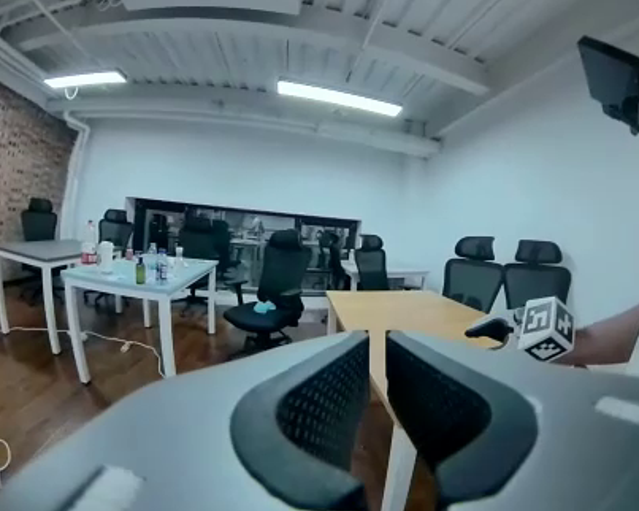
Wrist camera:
Can you tell me which is farther away, the point at (512,234) or the point at (457,232)?
1. the point at (512,234)
2. the point at (457,232)
2. the point at (457,232)
Checking: how far is the point at (405,181) from my camera right now?
1. 305 cm
2. 203 cm
1. 305 cm
How far away does the point at (232,259) sit from the point where this was shot?
1. 655 cm
2. 316 cm
2. 316 cm
Find the distance between the point at (555,280) and the camera.
1. 97 cm
2. 241 cm
3. 153 cm
1. 97 cm
distance from camera to the point at (519,178)?
1. 130 cm
2. 51 cm
3. 81 cm
4. 31 cm
1. 130 cm
does the point at (336,164) sit further than 600 cm away from the lens
1. Yes
2. No
2. No
